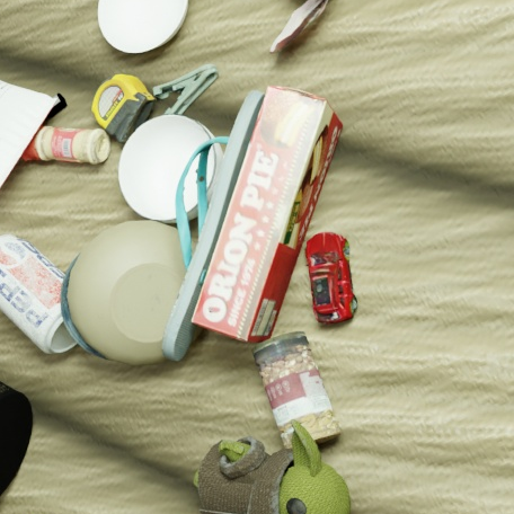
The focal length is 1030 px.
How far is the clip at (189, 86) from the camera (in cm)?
111.7
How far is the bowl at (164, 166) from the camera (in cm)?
108.8
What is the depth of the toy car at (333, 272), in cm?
101.1
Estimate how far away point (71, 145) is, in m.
1.16
